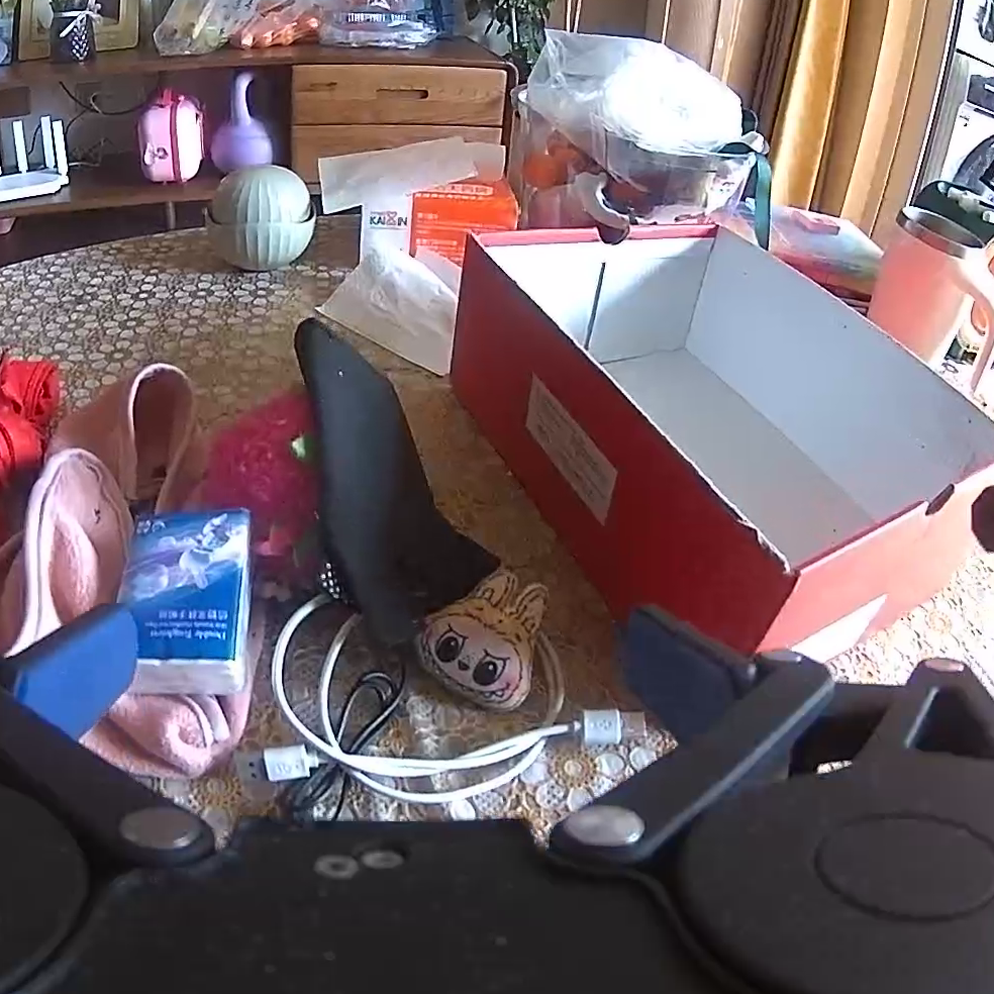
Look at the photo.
Input: What's the straight distance from the green ribbed bowl @ <258, 210> over to the plush rabbit keychain @ <482, 641> (inches)? Leave out the unit.
Output: 15.6
Input: Which sits further from the lens, the plush rabbit keychain @ <482, 641> or the bagged pot @ <633, 139>?
Output: bagged pot
Input: Width of the plush rabbit keychain @ <482, 641> greater than 1 inch? Return a boolean.
Output: true
Input: In terms of depth, which comes first from the camera: the green ribbed bowl @ <258, 210> or the blue tissue pack @ <191, 596>?
Output: blue tissue pack
Input: What's the length of the vector from the black pouch @ <371, 493> to the empty red shoebox @ <643, 453> (inches)? Leave out the unit.
Output: 4.4
